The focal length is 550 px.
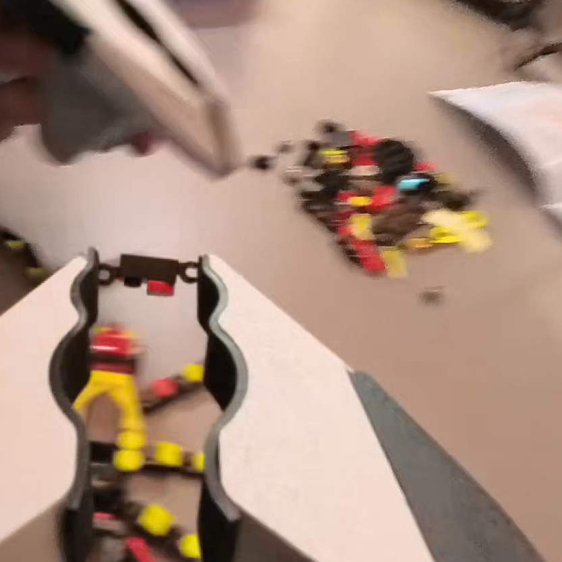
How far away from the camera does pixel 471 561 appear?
70 mm

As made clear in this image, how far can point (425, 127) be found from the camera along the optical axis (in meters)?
0.437

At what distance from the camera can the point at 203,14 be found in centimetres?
46.0

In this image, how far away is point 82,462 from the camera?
0.070 m

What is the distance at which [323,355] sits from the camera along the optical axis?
101mm

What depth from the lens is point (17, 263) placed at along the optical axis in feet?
0.832

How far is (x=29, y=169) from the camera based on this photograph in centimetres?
29.7
